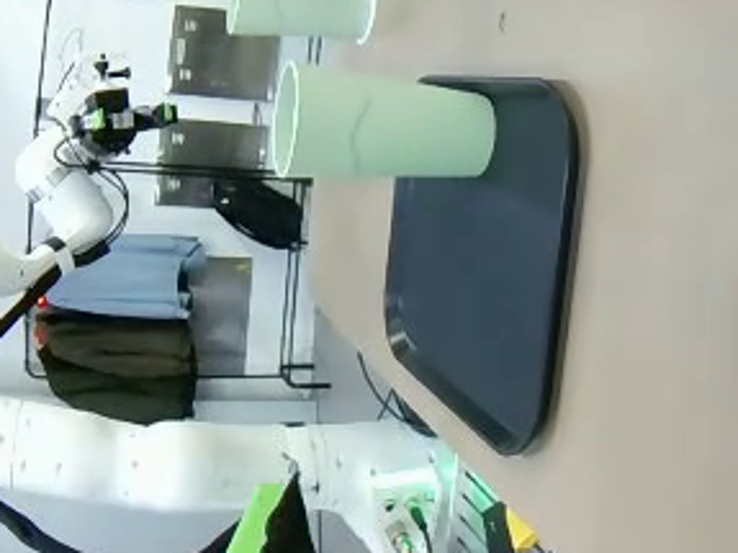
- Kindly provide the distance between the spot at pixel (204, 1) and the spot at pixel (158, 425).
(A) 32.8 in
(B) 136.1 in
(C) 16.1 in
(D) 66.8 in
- (B)
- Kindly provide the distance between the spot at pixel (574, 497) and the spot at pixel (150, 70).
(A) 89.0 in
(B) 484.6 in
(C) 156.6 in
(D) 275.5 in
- (C)
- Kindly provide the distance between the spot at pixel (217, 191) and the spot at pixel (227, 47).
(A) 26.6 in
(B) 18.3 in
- (A)
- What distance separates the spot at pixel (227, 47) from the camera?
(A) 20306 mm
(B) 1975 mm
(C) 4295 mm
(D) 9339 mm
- (C)
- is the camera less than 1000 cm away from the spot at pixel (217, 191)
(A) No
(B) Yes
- (B)
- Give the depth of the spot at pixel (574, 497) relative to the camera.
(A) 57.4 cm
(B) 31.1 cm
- (A)
